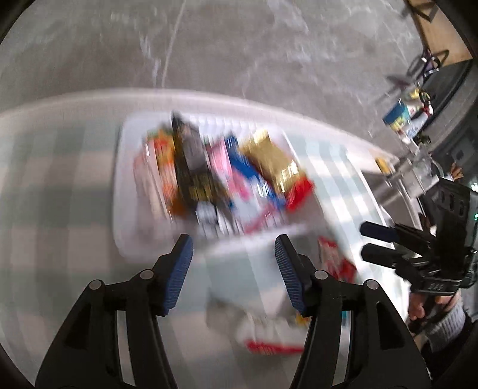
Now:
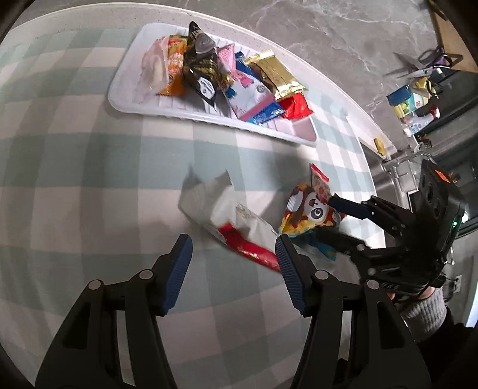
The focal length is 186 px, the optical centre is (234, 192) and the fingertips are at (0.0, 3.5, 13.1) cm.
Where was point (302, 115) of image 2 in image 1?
[305, 195]
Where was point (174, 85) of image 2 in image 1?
[173, 206]
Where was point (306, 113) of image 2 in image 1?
[309, 191]
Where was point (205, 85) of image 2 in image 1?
[205, 211]
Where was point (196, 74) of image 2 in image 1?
[193, 198]
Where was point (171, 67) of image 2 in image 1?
[165, 189]
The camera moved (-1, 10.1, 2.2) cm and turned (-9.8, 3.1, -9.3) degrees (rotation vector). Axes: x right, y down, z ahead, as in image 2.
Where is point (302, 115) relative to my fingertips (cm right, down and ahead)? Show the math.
Match in image 1: (305, 195)
Lens distortion: too large to triangulate
Estimated depth ≈ 28.1 cm
Right of the camera ≈ 11.6 cm
Down from the camera ≈ -13.2 cm
From the fingertips = (right, down, depth) - fingertips = (11.6, -13.2, 28.1) - (0.0, 3.5, 13.1) = (11.6, -16.7, 15.0) cm
Between the fingers? no
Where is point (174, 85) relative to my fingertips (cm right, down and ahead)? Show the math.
Match in image 1: (173, 206)
Lens distortion: too large to triangulate
Estimated depth ≈ 19.4 cm
Right of the camera ≈ -7.4 cm
Down from the camera ≈ -13.3 cm
From the fingertips = (right, down, depth) - fingertips = (-7.4, -13.3, 19.4) - (0.0, 3.5, 13.1) = (-7.4, -16.8, 6.3) cm
Between the fingers? no
